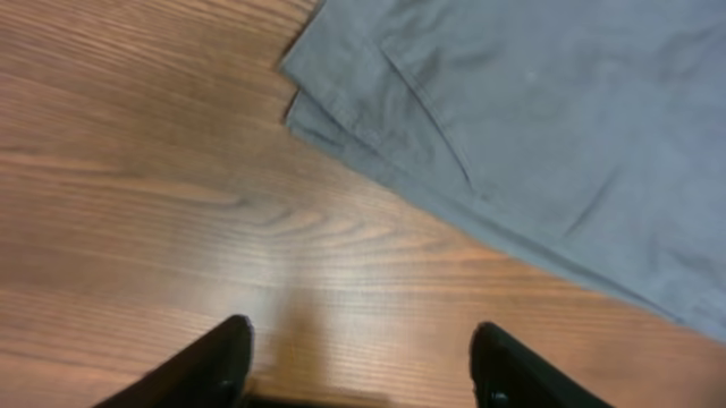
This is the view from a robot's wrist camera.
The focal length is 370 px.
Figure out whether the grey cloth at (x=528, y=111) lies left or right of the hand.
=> Right, as far as I can tell.
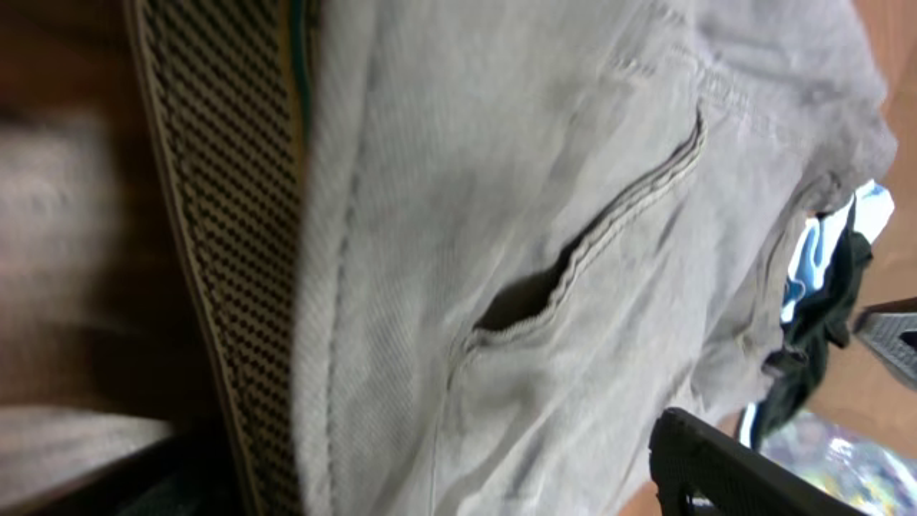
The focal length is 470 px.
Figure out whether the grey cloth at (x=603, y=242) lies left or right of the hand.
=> Right, as far as I can tell.
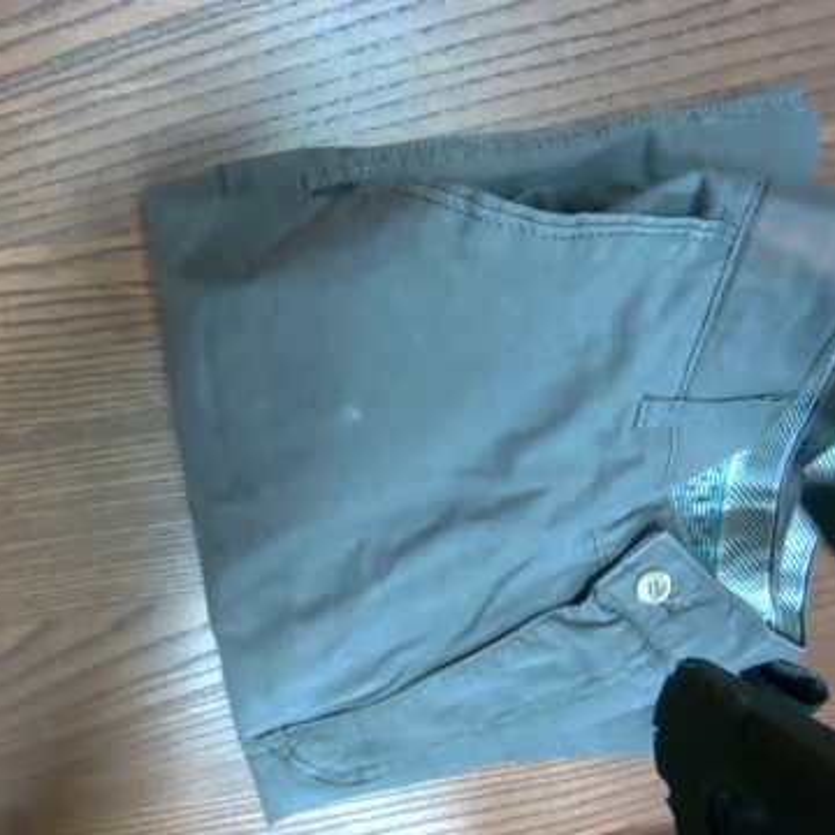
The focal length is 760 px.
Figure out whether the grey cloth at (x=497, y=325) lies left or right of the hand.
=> Right, as far as I can tell.
